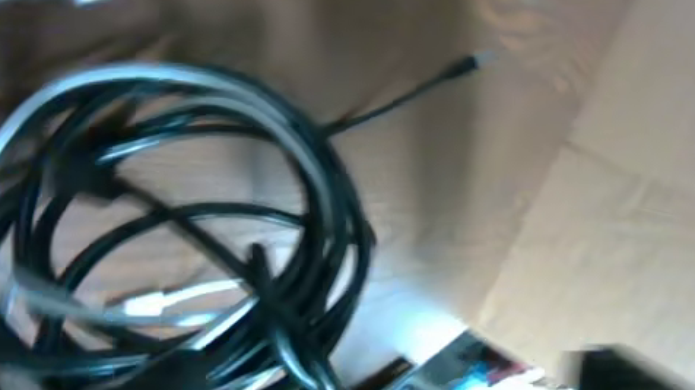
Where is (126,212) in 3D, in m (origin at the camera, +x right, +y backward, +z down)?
(-0.084, -0.191, 0.007)

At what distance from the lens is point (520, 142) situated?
59.6 centimetres

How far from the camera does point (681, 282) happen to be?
0.727 m

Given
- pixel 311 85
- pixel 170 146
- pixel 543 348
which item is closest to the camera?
pixel 170 146

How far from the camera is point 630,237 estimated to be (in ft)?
2.527

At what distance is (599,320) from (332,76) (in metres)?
0.785

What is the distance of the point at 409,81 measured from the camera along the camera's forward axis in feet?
1.022

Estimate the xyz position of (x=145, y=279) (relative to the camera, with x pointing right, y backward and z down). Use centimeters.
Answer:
(-8.8, -21.6, 3.7)

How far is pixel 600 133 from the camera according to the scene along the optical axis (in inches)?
30.74

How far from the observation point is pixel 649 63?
0.719 meters

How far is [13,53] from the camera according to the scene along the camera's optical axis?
0.140 meters

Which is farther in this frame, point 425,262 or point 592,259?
point 592,259

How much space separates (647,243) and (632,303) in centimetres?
11.0

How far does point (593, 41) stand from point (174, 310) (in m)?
0.668

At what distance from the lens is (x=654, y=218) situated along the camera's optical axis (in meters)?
0.744

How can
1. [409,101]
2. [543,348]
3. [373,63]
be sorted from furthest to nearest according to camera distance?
[543,348] > [409,101] > [373,63]

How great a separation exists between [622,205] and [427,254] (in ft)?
1.539

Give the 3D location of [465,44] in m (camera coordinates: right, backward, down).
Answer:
(0.088, -0.347, -0.112)

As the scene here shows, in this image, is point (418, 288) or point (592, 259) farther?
point (592, 259)

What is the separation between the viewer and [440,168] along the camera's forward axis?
426 mm

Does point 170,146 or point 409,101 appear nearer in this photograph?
point 170,146

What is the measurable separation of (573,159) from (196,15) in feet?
2.583

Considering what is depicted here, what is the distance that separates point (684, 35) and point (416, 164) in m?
0.597
